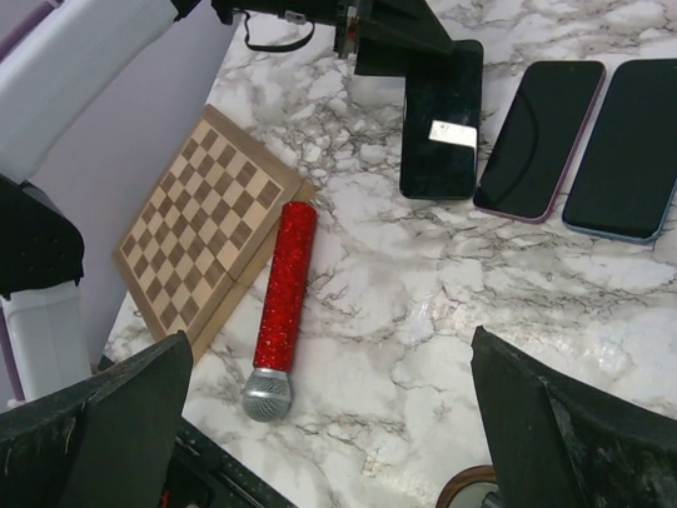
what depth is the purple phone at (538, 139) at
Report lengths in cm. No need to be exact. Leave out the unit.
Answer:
42
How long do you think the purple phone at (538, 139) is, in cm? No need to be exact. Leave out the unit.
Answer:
14
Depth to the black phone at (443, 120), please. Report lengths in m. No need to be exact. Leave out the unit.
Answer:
0.45
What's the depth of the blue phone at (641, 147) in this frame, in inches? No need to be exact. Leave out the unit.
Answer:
15
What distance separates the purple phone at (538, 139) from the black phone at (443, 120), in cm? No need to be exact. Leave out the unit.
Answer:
9
